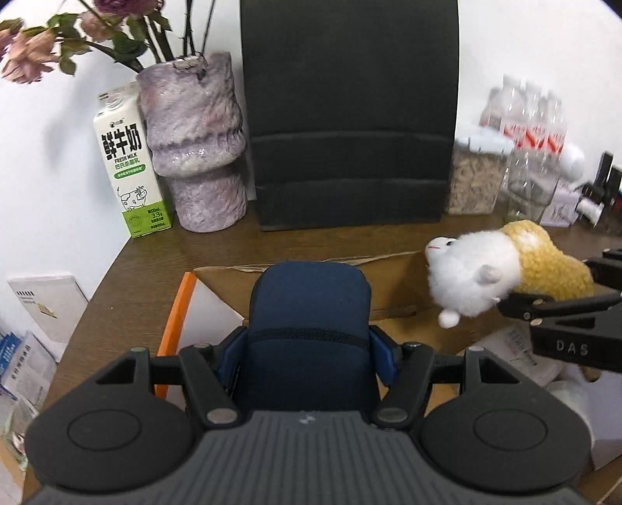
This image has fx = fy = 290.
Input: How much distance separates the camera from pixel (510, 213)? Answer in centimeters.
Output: 37.3 centimeters
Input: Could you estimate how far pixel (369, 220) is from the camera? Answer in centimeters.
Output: 38.6 centimeters
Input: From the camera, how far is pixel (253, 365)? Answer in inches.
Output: 4.8 inches
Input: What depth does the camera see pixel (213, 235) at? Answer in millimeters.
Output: 396 millimeters
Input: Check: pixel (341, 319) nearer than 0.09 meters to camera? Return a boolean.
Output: false
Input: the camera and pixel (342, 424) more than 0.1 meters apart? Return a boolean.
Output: false
